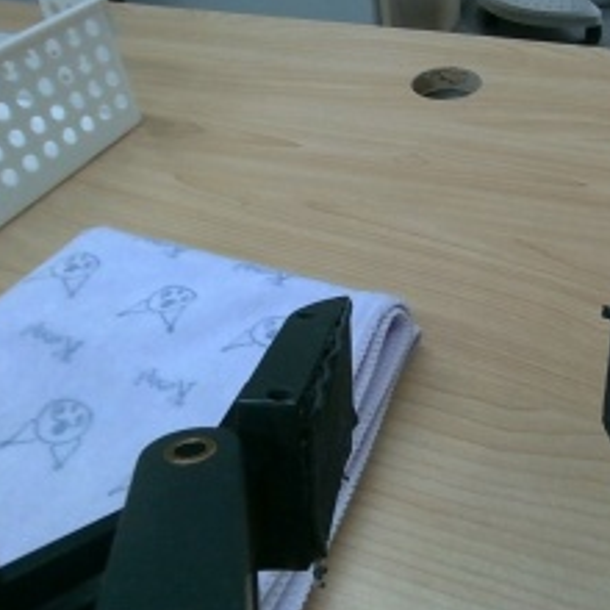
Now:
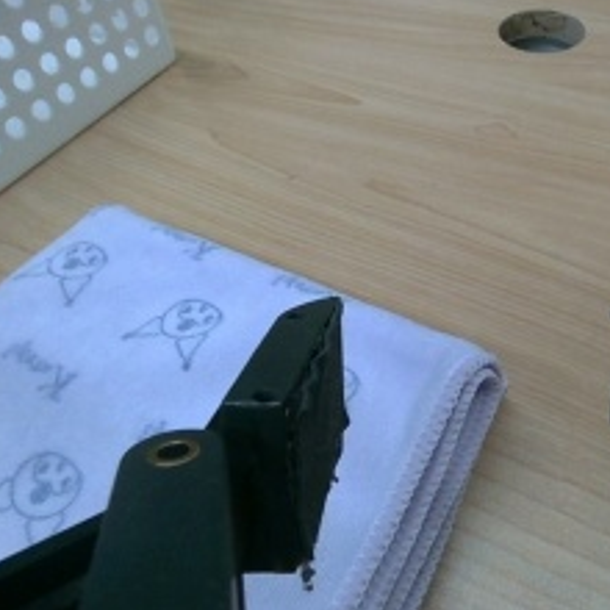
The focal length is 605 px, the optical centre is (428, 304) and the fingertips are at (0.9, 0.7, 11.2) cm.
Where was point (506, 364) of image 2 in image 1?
[418, 319]
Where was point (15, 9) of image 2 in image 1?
[11, 82]
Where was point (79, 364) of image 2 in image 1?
[84, 335]
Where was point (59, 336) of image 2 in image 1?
[66, 317]
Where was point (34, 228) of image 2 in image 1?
[28, 256]
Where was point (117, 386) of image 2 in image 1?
[117, 347]
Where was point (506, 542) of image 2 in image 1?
[424, 442]
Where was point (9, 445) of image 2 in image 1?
[32, 396]
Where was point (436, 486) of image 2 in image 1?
[367, 410]
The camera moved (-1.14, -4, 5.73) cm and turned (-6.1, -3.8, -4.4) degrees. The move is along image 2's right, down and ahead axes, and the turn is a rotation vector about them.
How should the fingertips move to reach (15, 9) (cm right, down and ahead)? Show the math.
In image 1: (11, 82)
Lens distortion: small
Corrected for the turn = (11, 82) rotated by (6.1, 3.8, 4.4) degrees = (70, -14)
Shift in x = 70 - 15 = 55 px
Pixels from centre = 70 - 428 = -358 px
Depth = (focal length × move right - pixels from centre × move ahead) / shift = (605 × (-1.14) - (-358) × 5.73) / 55 = (-689.7 - (-2051.34)) / 55 = 1361.64 / 55 = 24.8 cm
Right of the camera ≈ -17.2 cm
Down from the camera ≈ -12.2 cm
Offset = (right, down, depth) - fingertips = (-17.2, -12.2, 24.8) - (0.9, 0.7, 11.2) = (-18.1, -12.9, 13.6) cm
Between the fingers? no
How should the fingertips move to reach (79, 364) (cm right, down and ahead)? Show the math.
In image 1: (84, 335)
Lens distortion: small
Corrected for the turn = (84, 335) rotated by (6.1, 3.8, 4.4) degrees = (136, 246)
Shift in y = 246 - 364 = -118 px
Pixels from centre = 246 - 304 = -58 px
Depth = (focal length × move down - pixels from centre × move ahead) / shift = (605 × (-4) - (-58) × 5.73) / (-118) = (-2420 - (-332.34)) / (-118) = -2087.66 / (-118) = 17.7 cm
Right of the camera = (x - centre x) × depth / focal length = (79 - 428) × 17.7 / 605 = -10.2 cm
Down from the camera = (y - centre y) × depth / focal length = (364 - 304) × 17.7 / 605 = 1.8 cm
Offset = (right, down, depth) - fingertips = (-10.2, 1.8, 17.7) - (0.9, 0.7, 11.2) = (-11.1, 1.1, 6.5) cm
Between the fingers? no
